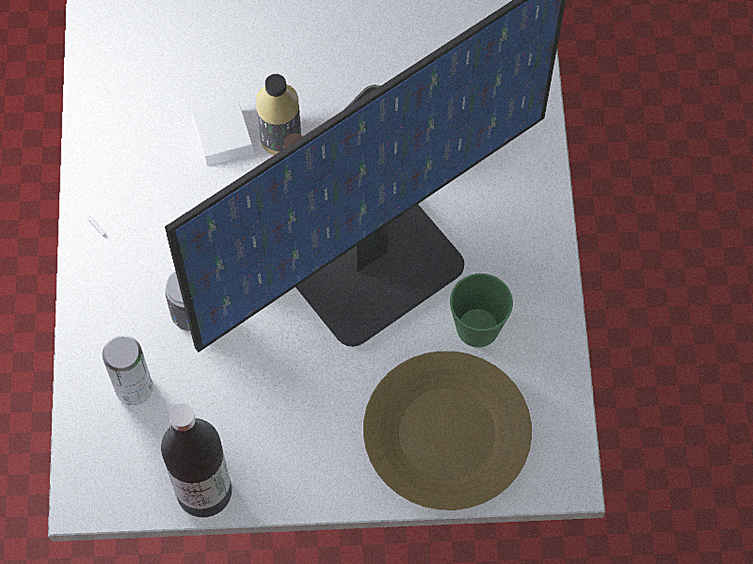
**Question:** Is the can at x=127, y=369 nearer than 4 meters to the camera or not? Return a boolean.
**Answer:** True

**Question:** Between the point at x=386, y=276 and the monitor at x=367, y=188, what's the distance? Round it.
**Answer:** Approx. 0.3 meters.

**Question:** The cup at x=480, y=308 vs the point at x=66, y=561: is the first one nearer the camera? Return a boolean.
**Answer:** True

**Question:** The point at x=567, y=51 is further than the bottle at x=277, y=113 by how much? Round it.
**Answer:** Approx. 1.2 meters.

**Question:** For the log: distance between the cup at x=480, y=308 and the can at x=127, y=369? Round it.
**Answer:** Approx. 0.5 meters.

